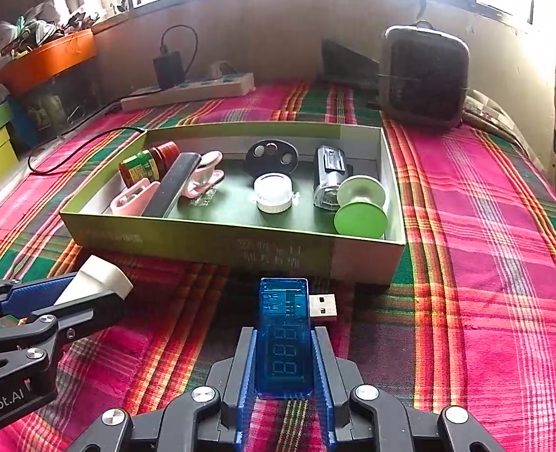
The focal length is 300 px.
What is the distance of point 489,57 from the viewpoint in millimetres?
391

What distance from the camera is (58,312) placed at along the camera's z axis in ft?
0.33

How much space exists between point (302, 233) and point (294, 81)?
463 millimetres

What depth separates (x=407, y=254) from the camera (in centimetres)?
18.2

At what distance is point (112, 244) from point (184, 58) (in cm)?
50.7

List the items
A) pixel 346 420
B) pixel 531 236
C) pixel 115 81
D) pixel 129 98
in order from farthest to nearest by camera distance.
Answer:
1. pixel 115 81
2. pixel 129 98
3. pixel 531 236
4. pixel 346 420

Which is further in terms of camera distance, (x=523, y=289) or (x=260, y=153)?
(x=260, y=153)

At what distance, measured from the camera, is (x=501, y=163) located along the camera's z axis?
28.3 cm

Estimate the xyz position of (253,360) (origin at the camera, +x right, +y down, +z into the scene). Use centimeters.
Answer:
(-0.9, 4.7, 9.6)

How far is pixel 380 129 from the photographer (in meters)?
0.25

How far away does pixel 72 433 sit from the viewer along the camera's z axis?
0.10 meters

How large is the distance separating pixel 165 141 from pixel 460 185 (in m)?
0.30

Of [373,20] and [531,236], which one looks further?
[373,20]

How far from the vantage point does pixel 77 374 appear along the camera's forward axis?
129 mm

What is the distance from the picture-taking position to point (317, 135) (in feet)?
0.86

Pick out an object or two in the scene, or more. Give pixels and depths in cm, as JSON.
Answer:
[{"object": "blue translucent USB meter", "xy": [285, 334], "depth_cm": 11.4}, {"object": "plaid cloth", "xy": [500, 252], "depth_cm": 17.8}, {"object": "box", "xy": [196, 240], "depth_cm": 17.2}]

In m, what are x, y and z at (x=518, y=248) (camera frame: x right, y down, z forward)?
(0.191, 0.011, 0.179)

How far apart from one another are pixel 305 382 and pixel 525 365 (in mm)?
135
